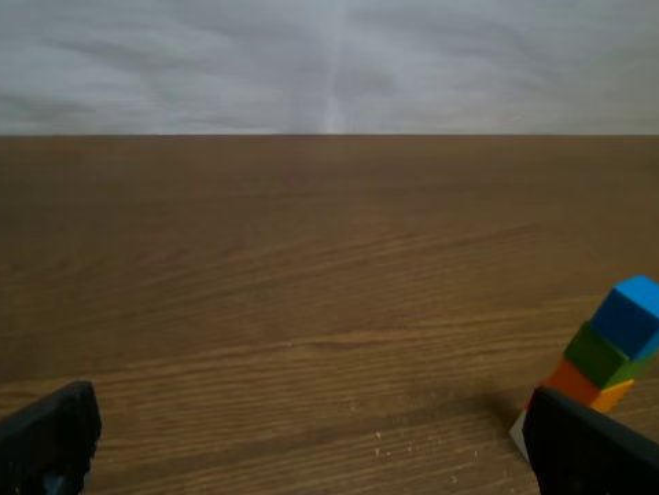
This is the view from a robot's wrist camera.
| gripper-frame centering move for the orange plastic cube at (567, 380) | Right by 14 cm, down by 11 cm |
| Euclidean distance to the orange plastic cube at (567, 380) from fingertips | 22 cm |
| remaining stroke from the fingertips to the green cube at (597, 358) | 12 cm |
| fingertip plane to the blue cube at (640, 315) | 11 cm |
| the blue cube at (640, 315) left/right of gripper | Right |
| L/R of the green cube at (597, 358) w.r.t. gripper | Right |
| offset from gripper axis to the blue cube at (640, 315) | Right by 15 cm, down by 5 cm |
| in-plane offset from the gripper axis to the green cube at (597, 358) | Right by 15 cm, down by 8 cm |
